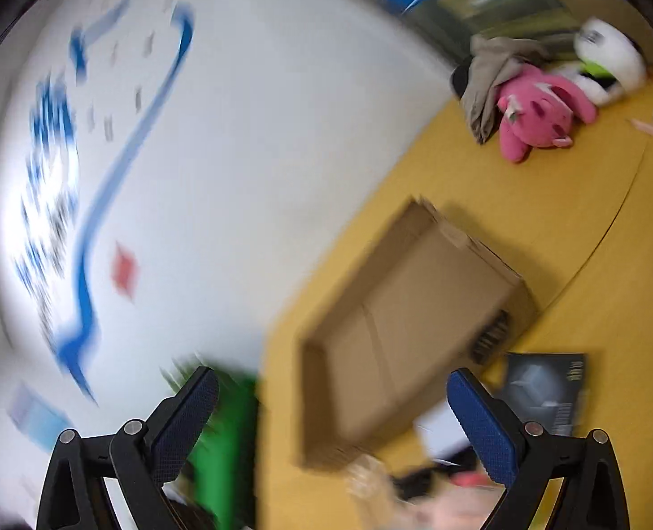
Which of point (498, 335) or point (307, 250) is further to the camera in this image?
point (307, 250)

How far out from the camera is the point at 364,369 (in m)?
0.510

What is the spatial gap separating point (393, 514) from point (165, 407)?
38.9cm

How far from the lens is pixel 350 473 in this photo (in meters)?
0.388

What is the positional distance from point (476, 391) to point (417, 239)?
0.520 metres

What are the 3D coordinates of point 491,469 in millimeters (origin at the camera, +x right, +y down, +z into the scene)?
(54, 66, 59)

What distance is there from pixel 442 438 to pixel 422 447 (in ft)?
0.166

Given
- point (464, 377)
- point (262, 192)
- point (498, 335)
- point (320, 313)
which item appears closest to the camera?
point (464, 377)

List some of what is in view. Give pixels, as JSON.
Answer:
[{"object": "bright pink plush", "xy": [541, 114]}, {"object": "grey-brown cloth", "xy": [489, 78]}]

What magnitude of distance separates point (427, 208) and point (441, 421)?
39.8cm

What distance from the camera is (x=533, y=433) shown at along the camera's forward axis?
0.055 m

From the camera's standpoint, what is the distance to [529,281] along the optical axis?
11.94 inches

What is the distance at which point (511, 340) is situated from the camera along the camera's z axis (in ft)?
0.926

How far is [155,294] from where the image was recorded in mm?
1068

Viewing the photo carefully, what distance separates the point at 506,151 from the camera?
402 mm

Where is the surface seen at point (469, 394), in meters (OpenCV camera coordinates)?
(0.053, 0.047, 0.083)

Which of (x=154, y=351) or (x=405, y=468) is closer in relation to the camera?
(x=405, y=468)

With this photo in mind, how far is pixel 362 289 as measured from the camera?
0.624m
